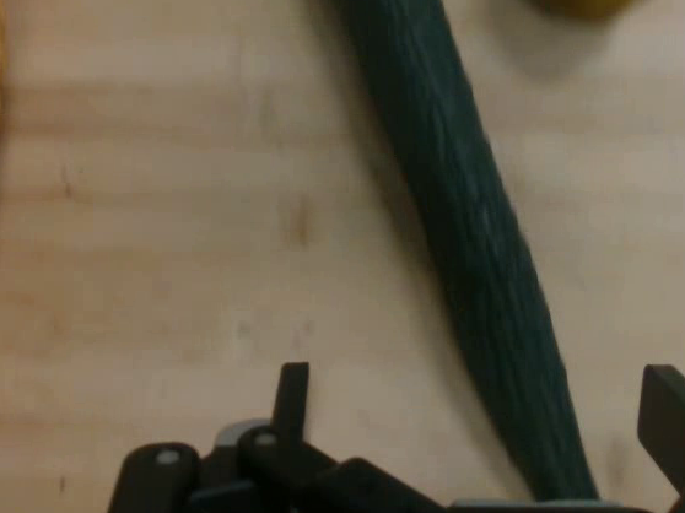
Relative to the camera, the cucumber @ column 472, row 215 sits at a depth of 266 millimeters.
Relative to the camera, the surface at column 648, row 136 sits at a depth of 298 millimeters.
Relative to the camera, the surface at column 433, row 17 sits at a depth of 275 millimeters.
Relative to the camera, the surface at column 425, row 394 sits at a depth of 298 millimeters.
